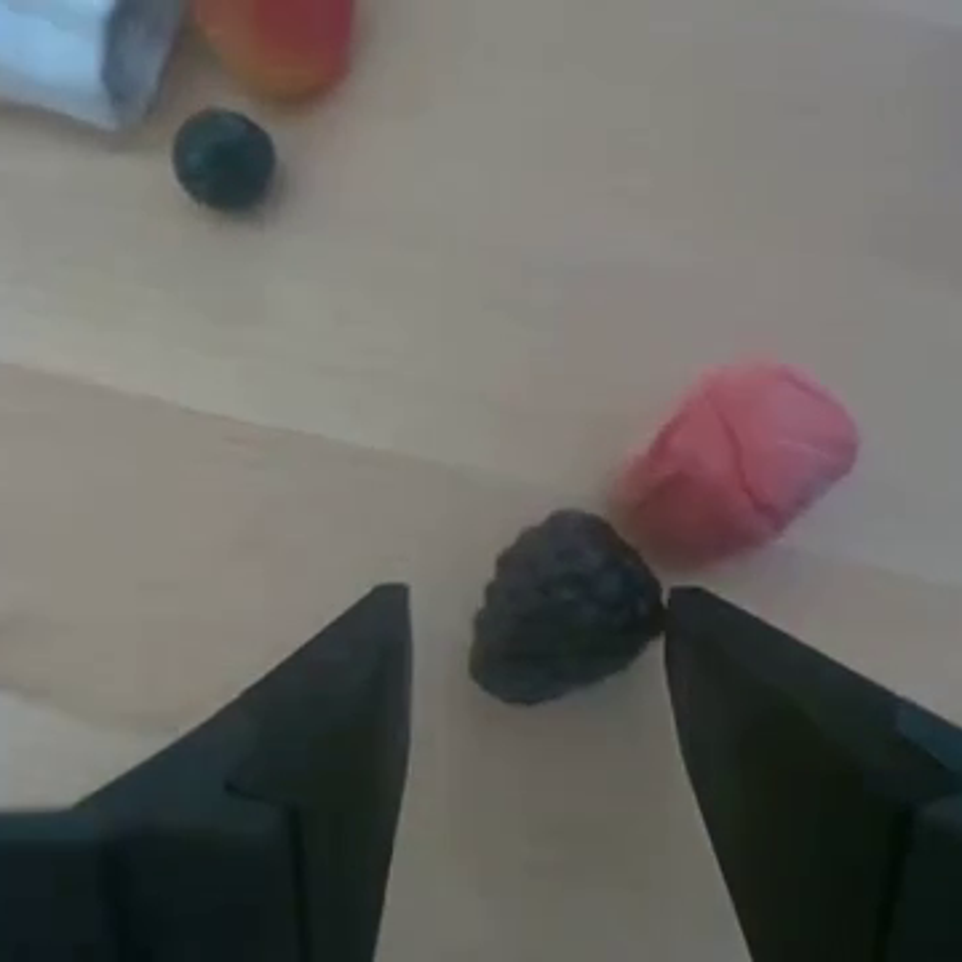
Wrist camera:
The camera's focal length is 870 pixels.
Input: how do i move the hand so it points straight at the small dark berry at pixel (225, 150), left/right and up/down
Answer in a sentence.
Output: In its own frame, the gripper should go toward the small dark berry at pixel (225, 150) by 4.8 cm left and 5.6 cm up.
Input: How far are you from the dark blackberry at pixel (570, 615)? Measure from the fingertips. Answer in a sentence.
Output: The distance from the fingertips to the dark blackberry at pixel (570, 615) is 0.5 cm.
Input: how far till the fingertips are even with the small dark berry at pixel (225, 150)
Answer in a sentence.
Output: In the gripper's forward direction, the gap from the tips to the small dark berry at pixel (225, 150) measures 4.7 cm.
